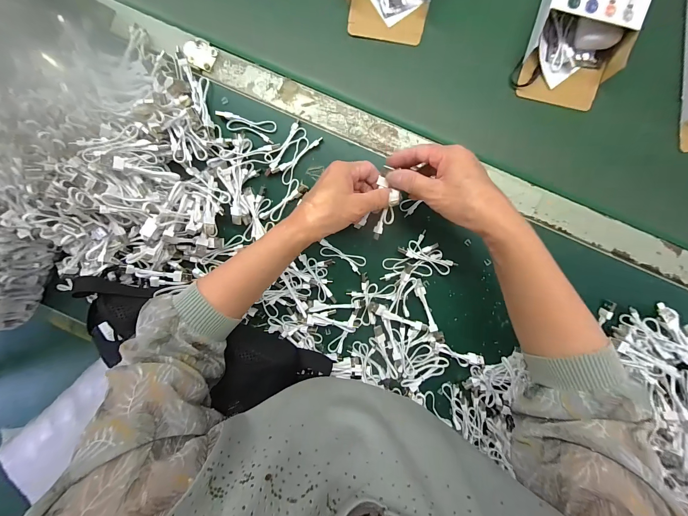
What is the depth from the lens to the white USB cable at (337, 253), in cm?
40.5
